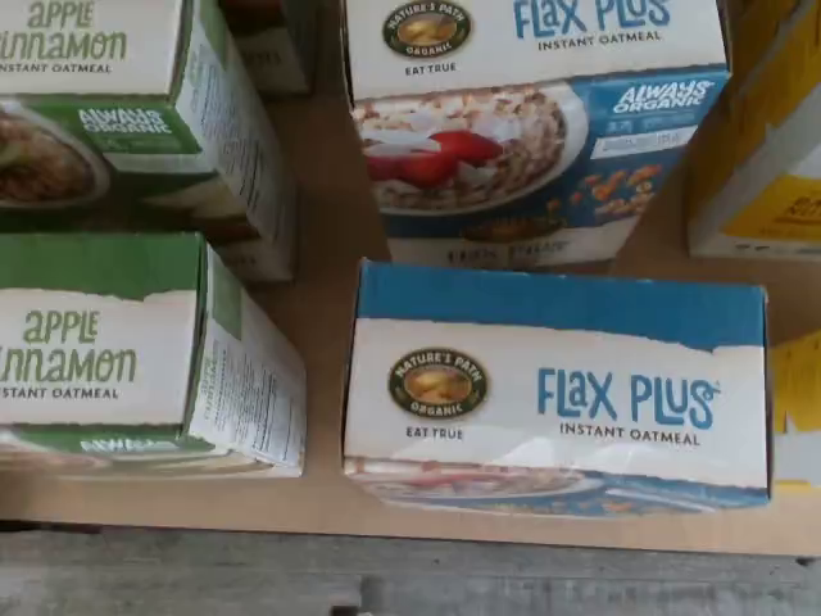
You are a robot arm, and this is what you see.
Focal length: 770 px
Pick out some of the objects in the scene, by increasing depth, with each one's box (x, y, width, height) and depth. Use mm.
- blue oatmeal box: [344, 263, 426, 254], 226 mm
- green oatmeal box: [0, 234, 307, 245], 234 mm
- green oatmeal box: [0, 0, 295, 281], 262 mm
- blue oatmeal box: [344, 0, 385, 268], 276 mm
- yellow box: [688, 0, 133, 261], 357 mm

